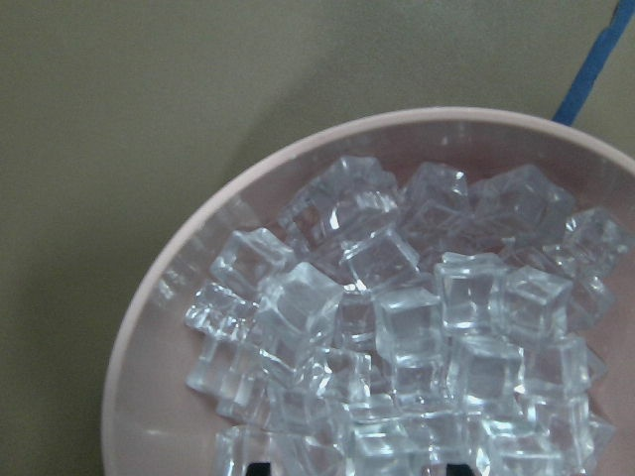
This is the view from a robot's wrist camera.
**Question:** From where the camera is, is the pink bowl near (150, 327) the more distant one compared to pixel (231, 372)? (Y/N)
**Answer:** N

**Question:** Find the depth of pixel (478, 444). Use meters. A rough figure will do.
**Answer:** I'd say 0.17 meters.

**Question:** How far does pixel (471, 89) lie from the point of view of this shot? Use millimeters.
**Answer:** That's 218 millimeters.

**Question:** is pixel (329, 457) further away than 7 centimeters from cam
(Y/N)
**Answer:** Y

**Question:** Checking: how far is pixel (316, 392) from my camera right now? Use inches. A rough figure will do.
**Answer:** I'd say 7 inches.

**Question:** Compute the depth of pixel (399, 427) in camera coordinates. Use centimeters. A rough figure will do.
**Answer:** 17 centimeters or so.

